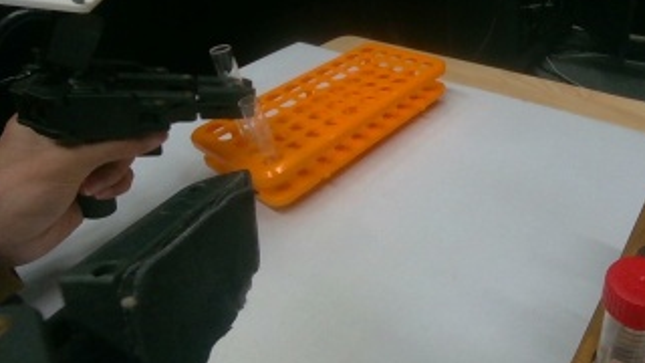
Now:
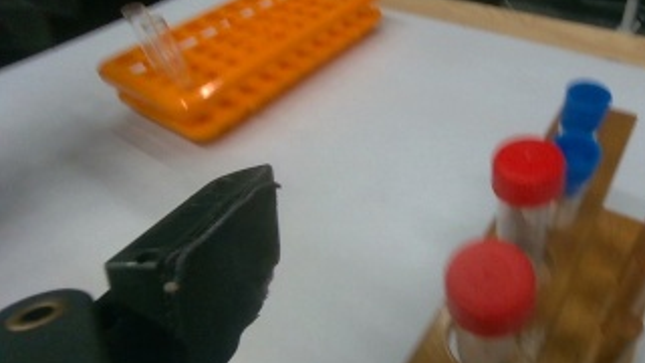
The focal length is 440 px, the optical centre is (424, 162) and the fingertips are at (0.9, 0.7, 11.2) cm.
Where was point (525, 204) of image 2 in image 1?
[642, 327]
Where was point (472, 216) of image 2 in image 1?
[547, 300]
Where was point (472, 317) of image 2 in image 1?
out of view
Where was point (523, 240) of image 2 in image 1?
[630, 354]
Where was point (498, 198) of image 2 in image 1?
[612, 315]
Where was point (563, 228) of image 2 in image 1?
out of view
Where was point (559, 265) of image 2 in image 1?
out of view
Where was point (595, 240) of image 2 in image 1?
out of view
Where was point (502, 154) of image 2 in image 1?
[615, 271]
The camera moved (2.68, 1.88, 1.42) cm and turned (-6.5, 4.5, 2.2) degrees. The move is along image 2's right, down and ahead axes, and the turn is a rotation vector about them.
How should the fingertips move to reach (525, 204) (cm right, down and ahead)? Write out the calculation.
Same point in image 1: (642, 327)
Lens distortion: small
With the camera's turn undone = (642, 327) rotated by (6.5, -4.5, -2.2) degrees = (599, 260)
Parallax in x = 599 - 525 = 74 px
Pixels from centre = 599 - 424 = 175 px
Depth = (focal length * move right - pixels from centre * move ahead) / parallax = (440 * 2.68 - 175 * 1.42) / 74 = (1179.2 - 248.5) / 74 = 930.7 / 74 = 12.6 cm
Right of the camera = (x - centre x) * depth / focal length = (525 - 424) * 12.6 / 440 = 2.9 cm
Down from the camera = (y - centre y) * depth / focal length = (204 - 162) * 12.6 / 440 = 1.2 cm
Offset = (right, down, depth) - fingertips = (2.9, 1.2, 12.6) - (0.9, 0.7, 11.2) = (2.0, 0.5, 1.4) cm
Between the fingers? maybe
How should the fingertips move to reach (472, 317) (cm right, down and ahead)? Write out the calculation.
Same point in image 1: out of view, so can't triangulate
Depth by eye ~ 9.6 cm
Right of the camera = (x - centre x) * depth / focal length = (472 - 424) * 9.6 / 440 = 1.0 cm
Down from the camera = (y - centre y) * depth / focal length = (317 - 162) * 9.6 / 440 = 3.4 cm
Offset = (right, down, depth) - fingertips = (1.0, 3.4, 9.6) - (0.9, 0.7, 11.2) = (0.1, 2.7, -1.6) cm
Between the fingers? no
